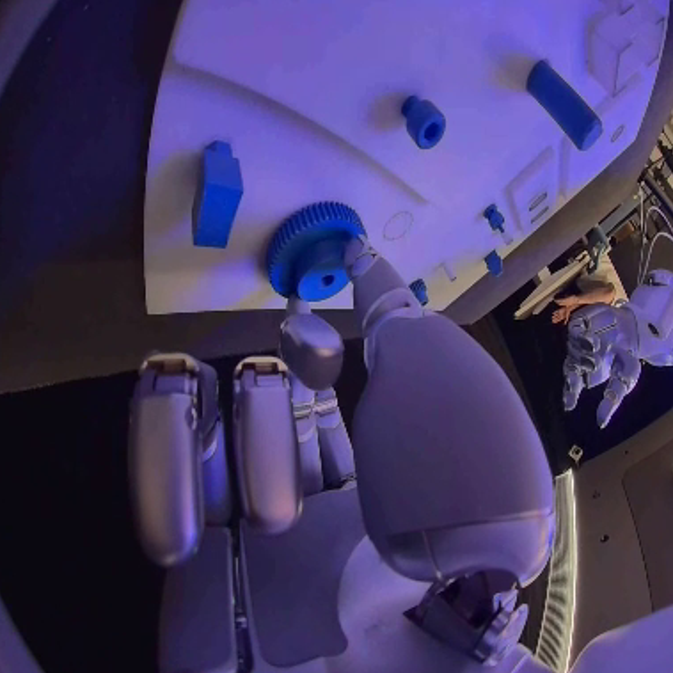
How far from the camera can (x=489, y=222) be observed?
17.3 centimetres

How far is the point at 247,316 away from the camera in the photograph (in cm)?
17.4

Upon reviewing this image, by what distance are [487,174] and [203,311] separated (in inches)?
8.01

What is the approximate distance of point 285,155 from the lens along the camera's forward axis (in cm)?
8.7

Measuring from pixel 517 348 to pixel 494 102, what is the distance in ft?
9.756

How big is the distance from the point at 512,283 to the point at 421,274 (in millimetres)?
416

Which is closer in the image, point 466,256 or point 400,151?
point 400,151

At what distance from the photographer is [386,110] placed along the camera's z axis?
2.82 inches

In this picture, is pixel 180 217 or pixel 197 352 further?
pixel 197 352

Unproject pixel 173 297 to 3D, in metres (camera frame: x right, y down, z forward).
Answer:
(-0.095, -0.019, 0.121)

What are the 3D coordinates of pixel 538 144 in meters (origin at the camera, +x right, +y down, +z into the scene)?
(0.148, -0.119, 0.116)

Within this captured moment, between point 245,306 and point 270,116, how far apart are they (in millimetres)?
107

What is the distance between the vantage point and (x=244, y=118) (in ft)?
0.224

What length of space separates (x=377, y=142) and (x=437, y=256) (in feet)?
0.499

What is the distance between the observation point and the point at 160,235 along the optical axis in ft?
0.290

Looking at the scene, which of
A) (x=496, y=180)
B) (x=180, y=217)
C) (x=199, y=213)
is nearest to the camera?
(x=199, y=213)

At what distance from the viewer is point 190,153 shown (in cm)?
7.0

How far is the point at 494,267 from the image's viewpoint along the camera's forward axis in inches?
9.88

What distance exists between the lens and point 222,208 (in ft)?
0.220

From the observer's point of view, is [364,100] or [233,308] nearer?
[364,100]

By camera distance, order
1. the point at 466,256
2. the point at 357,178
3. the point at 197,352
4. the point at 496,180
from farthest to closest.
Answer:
the point at 466,256 → the point at 197,352 → the point at 496,180 → the point at 357,178

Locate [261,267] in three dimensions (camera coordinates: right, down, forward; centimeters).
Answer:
(-4.4, -3.3, 13.5)

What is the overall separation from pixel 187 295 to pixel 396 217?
13.5cm
